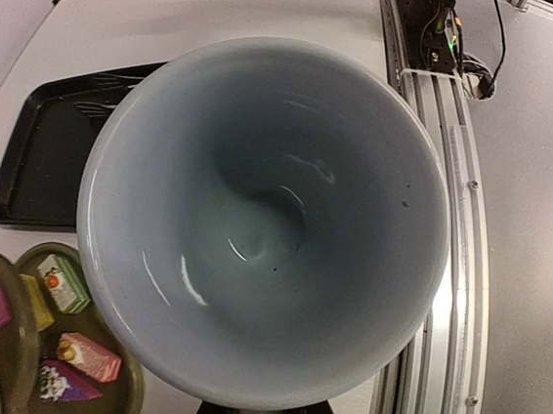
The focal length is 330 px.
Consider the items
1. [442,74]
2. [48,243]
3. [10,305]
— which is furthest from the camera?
[442,74]

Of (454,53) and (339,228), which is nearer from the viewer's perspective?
(339,228)

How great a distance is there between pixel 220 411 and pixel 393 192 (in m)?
0.070

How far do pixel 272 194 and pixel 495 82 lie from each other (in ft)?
1.546

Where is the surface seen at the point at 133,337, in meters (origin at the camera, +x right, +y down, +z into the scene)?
(-0.032, 0.029, 0.066)

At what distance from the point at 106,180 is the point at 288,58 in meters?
0.055

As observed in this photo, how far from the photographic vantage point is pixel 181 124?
8.7 centimetres

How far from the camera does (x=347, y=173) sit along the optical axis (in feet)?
0.327

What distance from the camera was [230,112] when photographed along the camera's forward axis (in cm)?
9.3

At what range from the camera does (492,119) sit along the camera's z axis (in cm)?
38.0

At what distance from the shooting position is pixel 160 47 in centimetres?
46.4

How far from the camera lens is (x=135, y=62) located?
456 mm

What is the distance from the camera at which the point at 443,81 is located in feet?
1.326

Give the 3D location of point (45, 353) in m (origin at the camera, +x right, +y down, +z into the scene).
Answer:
(-0.271, 0.177, 0.301)

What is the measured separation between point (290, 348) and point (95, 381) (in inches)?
11.88

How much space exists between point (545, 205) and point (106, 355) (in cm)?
54.2

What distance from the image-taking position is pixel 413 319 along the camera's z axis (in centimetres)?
6.7

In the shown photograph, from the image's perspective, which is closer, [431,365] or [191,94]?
[191,94]

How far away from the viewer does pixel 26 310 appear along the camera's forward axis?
0.189 meters

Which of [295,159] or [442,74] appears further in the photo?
[442,74]

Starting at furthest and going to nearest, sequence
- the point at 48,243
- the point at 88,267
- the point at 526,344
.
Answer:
1. the point at 48,243
2. the point at 526,344
3. the point at 88,267

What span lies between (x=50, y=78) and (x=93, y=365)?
1.582 ft

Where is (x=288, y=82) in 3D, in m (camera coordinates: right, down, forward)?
(0.003, -0.034, 0.085)
